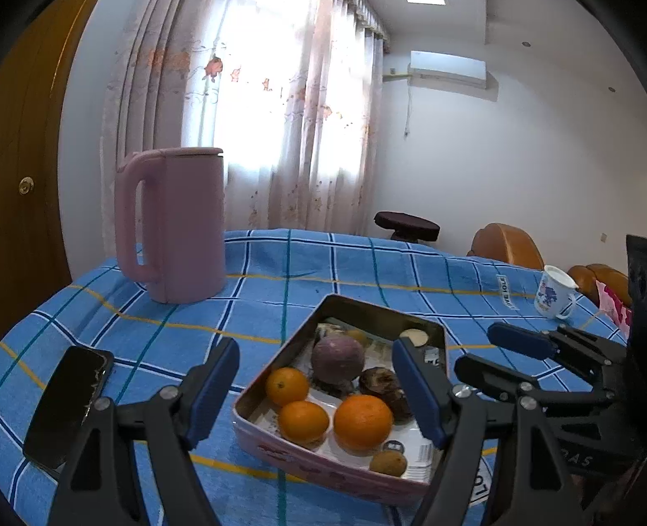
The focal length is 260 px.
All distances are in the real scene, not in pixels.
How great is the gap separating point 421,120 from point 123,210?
272.0 centimetres

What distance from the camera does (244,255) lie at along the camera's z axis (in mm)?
441

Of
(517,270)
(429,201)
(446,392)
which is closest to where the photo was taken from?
(446,392)

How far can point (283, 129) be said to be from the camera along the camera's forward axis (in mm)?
1266

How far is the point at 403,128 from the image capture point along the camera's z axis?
2.286m

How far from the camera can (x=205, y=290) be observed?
336 millimetres

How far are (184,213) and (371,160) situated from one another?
7.667ft

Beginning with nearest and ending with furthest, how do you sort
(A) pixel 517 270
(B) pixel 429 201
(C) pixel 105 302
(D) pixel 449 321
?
(C) pixel 105 302 < (D) pixel 449 321 < (A) pixel 517 270 < (B) pixel 429 201

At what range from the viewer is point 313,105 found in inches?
54.24

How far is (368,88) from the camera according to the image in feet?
6.260

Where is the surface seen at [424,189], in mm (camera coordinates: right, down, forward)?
(1038, -757, 2388)

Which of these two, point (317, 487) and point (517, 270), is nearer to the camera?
point (317, 487)

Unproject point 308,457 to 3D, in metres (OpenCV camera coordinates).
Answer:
(-0.008, 0.113, 0.116)

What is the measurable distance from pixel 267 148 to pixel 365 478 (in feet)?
4.489

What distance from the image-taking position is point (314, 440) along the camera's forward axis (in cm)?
16.5

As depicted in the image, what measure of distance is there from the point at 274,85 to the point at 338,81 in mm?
745

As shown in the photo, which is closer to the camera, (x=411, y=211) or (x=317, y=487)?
(x=317, y=487)

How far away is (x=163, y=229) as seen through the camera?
0.898ft

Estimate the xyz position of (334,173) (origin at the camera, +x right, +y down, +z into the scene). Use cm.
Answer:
(9.3, -70.8, 191.5)

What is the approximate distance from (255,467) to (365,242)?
1.352 ft

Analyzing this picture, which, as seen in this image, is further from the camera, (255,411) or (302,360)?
(302,360)

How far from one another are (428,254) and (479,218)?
224.3 centimetres

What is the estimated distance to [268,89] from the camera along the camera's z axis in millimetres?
1047
